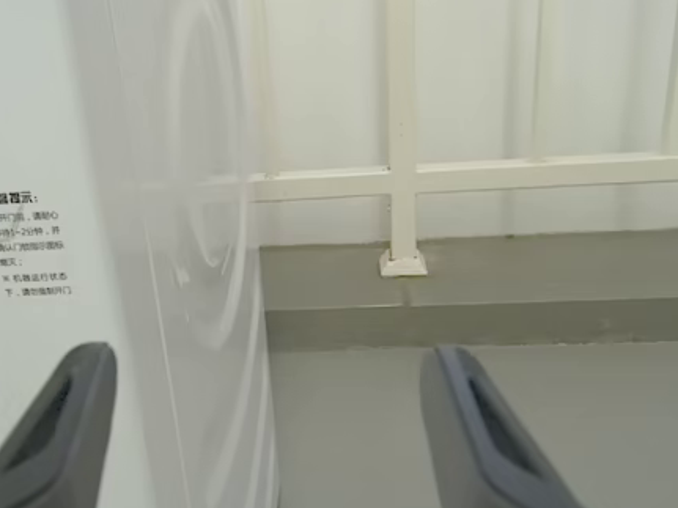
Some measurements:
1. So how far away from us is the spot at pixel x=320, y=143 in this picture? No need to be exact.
~140 centimeters
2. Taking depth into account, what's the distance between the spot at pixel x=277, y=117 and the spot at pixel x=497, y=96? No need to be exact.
~38 centimeters
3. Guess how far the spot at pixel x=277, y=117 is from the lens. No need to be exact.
~139 centimeters
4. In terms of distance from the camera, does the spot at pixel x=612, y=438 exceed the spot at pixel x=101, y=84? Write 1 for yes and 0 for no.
1
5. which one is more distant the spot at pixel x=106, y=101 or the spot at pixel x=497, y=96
the spot at pixel x=497, y=96
